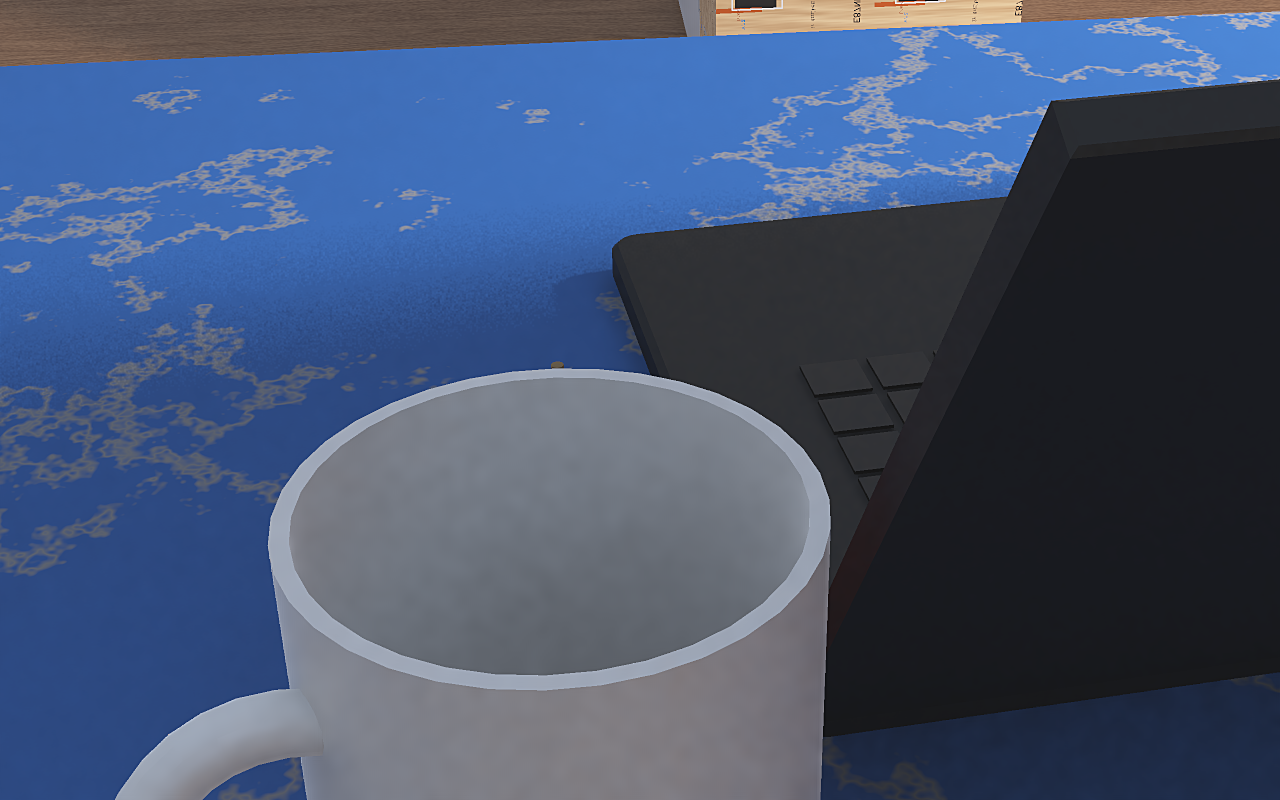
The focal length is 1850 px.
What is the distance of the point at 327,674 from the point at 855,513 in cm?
21.6

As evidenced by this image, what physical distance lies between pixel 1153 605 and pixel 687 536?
0.101 metres

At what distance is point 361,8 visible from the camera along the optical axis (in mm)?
2612

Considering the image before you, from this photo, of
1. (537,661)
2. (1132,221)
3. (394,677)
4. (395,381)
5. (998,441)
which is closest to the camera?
(1132,221)

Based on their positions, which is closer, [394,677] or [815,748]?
[394,677]

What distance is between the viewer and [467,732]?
24.3 centimetres

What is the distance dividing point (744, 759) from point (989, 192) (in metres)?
0.404

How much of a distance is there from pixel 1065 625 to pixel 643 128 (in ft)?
1.196

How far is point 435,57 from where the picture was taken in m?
0.751

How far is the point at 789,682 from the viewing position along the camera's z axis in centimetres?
26.1

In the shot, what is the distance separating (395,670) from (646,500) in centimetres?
8.3

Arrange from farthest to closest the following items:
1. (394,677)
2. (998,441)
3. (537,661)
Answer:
1. (537,661)
2. (998,441)
3. (394,677)

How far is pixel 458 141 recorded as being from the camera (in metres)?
0.677

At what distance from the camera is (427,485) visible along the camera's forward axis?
0.308 meters

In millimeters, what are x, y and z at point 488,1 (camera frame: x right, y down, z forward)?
(-215, -566, 2626)

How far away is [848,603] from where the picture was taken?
0.328 meters

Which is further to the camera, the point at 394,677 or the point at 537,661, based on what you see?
the point at 537,661

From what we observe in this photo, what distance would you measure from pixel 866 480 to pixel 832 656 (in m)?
0.111

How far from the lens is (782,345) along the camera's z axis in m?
0.518

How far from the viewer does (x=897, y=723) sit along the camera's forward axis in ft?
1.296

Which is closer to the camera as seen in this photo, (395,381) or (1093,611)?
(1093,611)

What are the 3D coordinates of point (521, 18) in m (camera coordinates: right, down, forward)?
(-0.164, -0.528, 2.562)

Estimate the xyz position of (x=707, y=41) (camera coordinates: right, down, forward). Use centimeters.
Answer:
(2.8, -14.7, 76.0)
